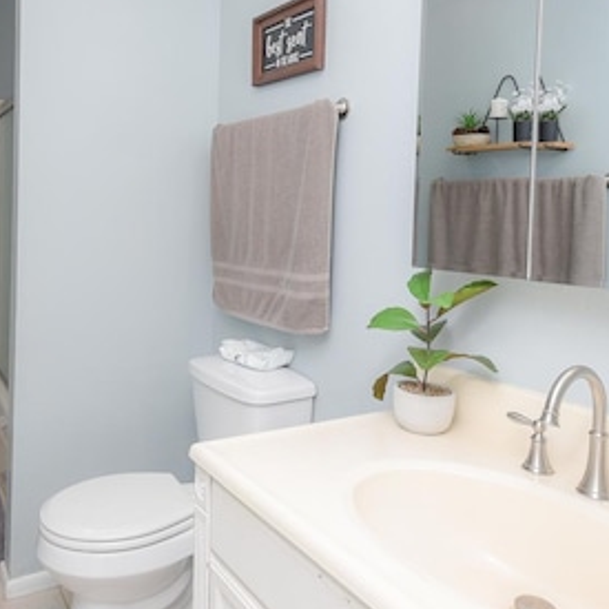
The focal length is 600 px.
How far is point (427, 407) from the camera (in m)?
1.16
